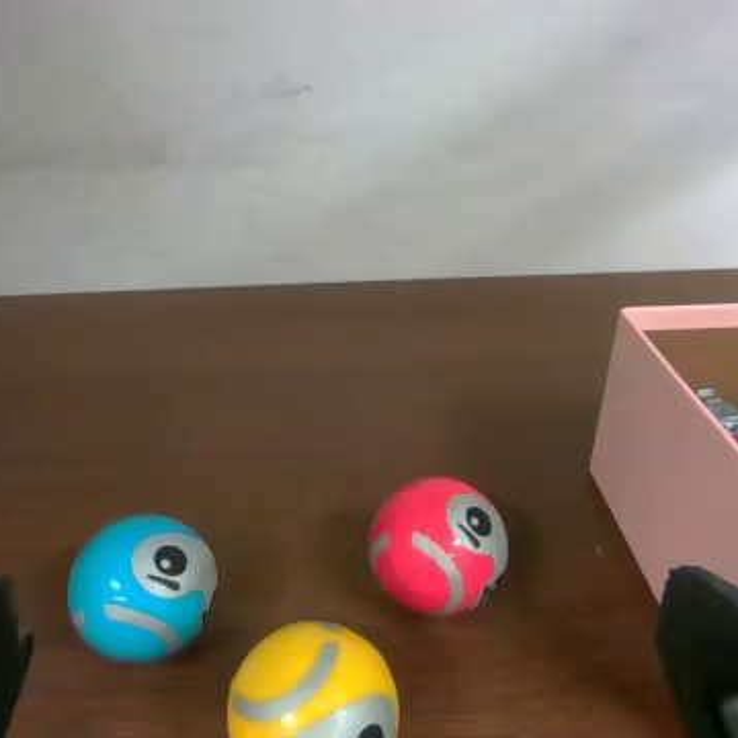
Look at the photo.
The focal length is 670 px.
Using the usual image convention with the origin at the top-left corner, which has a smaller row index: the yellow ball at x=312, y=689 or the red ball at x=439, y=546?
the red ball
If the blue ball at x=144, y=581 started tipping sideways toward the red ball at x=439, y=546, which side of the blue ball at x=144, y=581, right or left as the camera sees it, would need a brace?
right
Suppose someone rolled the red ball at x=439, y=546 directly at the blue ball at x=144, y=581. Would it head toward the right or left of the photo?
left
